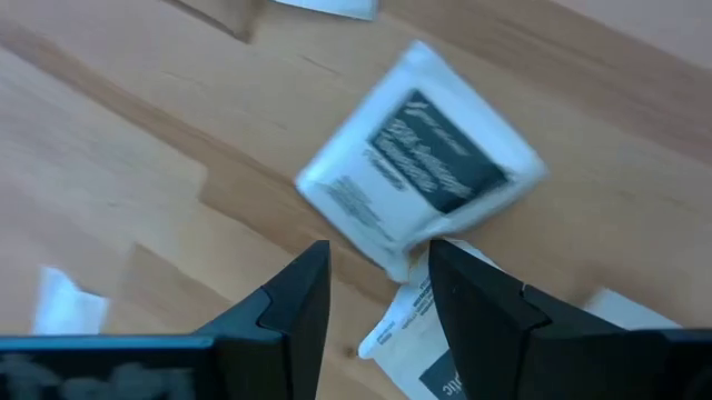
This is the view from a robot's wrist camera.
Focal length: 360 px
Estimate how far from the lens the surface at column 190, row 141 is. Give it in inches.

Around 5.0 inches.

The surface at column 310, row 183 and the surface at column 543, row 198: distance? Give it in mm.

roughly 69 millimetres

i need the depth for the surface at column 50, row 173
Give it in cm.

Close to 14.7 centimetres.

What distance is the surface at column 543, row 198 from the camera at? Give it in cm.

Maybe 10.1 centimetres.

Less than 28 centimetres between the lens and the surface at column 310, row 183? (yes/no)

yes

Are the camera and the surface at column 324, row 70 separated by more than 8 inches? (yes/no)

no

